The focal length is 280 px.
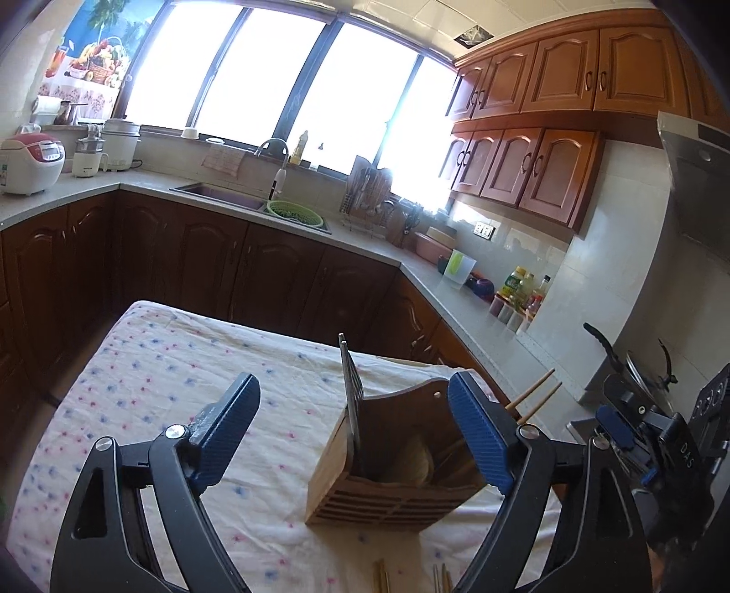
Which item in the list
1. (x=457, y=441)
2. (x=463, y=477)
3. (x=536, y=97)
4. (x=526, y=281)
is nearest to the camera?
(x=463, y=477)

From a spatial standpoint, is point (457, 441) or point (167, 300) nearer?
point (457, 441)

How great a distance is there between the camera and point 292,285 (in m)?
1.283

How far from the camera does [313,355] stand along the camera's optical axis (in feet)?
1.624

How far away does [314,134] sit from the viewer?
1586mm

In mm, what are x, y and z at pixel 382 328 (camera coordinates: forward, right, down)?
(1323, 146, 135)

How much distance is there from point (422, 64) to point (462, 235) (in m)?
1.345

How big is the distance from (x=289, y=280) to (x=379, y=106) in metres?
1.375

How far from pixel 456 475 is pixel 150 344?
0.446m

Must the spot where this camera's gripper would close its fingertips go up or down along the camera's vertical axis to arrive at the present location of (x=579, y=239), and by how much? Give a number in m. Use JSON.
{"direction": "up", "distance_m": 0.246}

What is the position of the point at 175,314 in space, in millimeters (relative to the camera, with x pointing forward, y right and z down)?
(430, -311, 27)

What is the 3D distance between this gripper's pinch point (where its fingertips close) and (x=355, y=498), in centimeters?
14.9

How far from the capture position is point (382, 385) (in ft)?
1.631

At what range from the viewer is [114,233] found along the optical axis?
0.984 metres

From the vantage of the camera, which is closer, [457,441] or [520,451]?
[520,451]

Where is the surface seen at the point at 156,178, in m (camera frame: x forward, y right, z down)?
(1.172, -1.068, -0.667)

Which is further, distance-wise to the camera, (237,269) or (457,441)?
(237,269)

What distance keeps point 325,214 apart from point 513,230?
111.2cm

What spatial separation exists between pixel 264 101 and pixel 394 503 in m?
2.058

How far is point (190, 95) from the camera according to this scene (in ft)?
4.293

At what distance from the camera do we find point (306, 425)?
1.160 ft

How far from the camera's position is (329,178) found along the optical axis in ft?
5.273

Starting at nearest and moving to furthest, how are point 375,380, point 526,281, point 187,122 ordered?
1. point 375,380
2. point 526,281
3. point 187,122

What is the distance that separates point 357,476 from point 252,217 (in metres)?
1.121

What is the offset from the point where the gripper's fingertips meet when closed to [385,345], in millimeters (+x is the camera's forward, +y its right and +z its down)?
(1113, 153, 173)

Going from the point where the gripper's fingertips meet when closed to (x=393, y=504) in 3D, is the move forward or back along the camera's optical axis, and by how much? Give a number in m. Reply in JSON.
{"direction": "forward", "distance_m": 0.073}

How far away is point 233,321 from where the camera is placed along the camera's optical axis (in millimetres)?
1310
